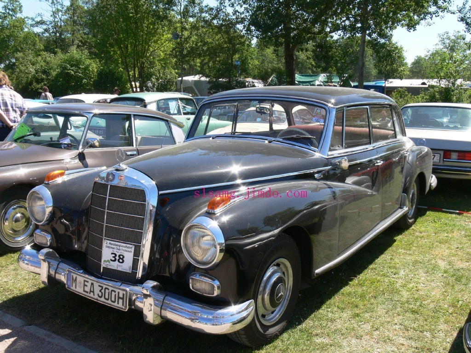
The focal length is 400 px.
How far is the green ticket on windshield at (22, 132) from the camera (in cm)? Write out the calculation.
Edges: (13, 138), (29, 127)
Physical size ≈ 26.4 cm
Apparent size = √((29 - 13)² + (138 - 127)²) = 19 px
Depth = focal length · physical size / apparent size = 400 · 26.4 / 19 = 555.8 cm
